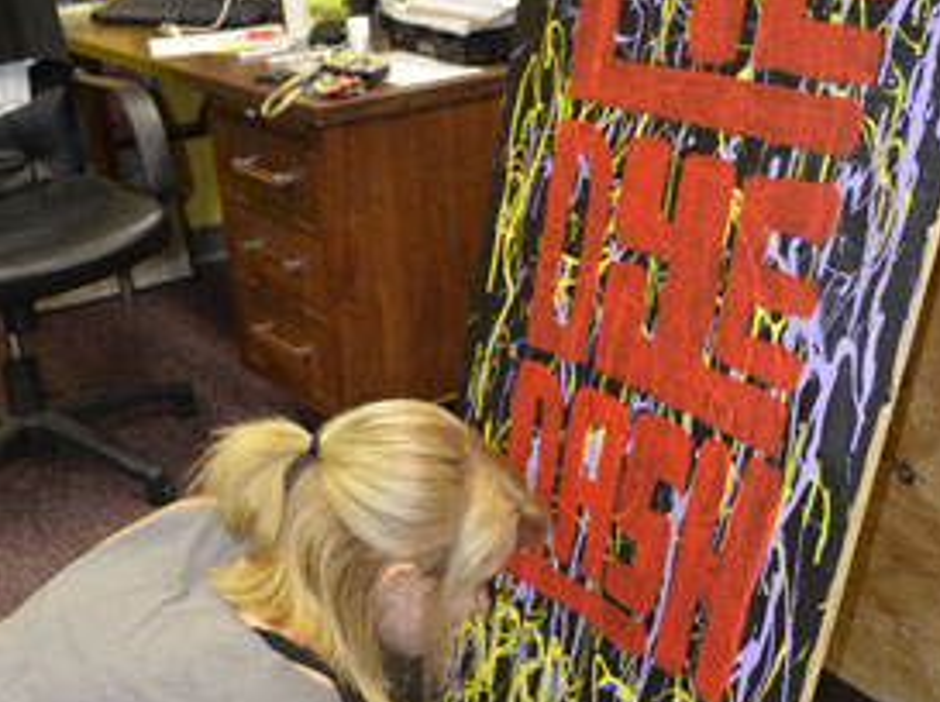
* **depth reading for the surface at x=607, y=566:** 2.38 m.
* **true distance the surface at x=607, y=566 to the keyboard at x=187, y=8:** 1.72 m.
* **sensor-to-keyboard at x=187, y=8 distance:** 3.65 m.
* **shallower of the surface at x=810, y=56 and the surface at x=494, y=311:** The surface at x=810, y=56.
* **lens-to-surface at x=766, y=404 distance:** 2.21 m.
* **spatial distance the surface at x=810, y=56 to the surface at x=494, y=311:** 0.54 m.
